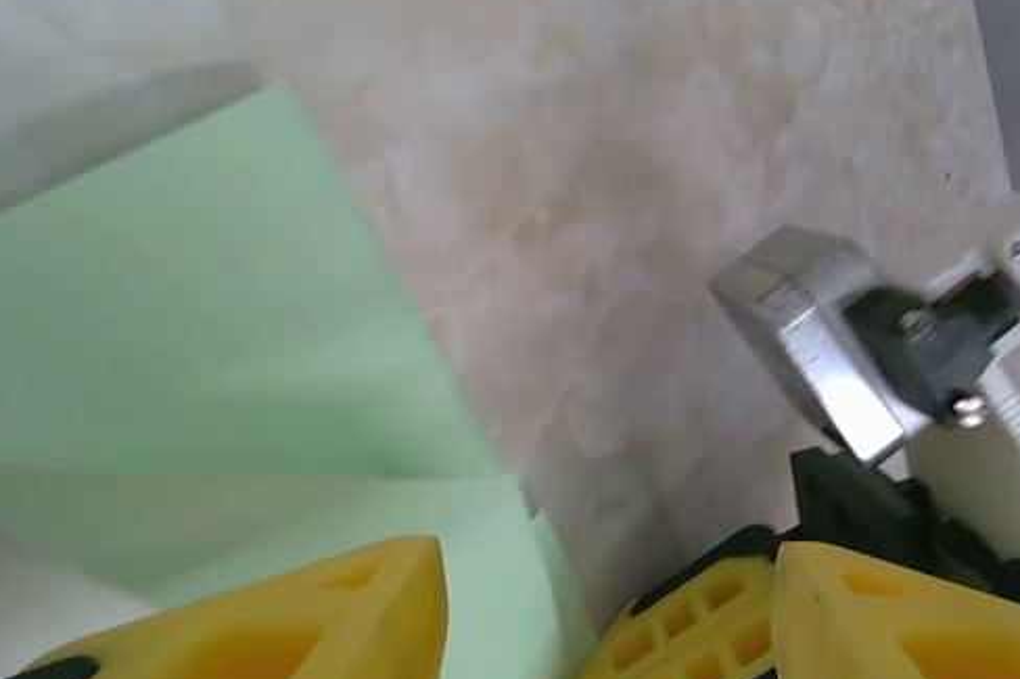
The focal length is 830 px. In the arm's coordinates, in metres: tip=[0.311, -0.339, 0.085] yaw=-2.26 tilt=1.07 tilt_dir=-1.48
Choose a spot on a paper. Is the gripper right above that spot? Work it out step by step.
Paper: at (207, 400)
Spot straight below the gripper: (282, 539)
Gap right in the image ~ -0.015 m
Gap up in the image ~ 0.021 m
Image right, in the arm's axes = (cos(yaw), sin(yaw)) = (cos(-2.26), sin(-2.26)) = (-0.636, -0.772)
Image up, in the arm's axes = (-sin(yaw), cos(yaw)) = (0.772, -0.636)
Move = gap right * image right + gap up * image up = -0.015 * (-0.636, -0.772) + 0.021 * (0.772, -0.636) = (0.026, -0.002) m
Target = tip + move = (0.311, -0.339) + (0.026, -0.002) = (0.337, -0.341) m
Distance to move = sqrt(0.026**2 + (-0.002)**2) = 0.026 m
Lined up (within 0.02 m)? 0.026 >= 0.02, so no
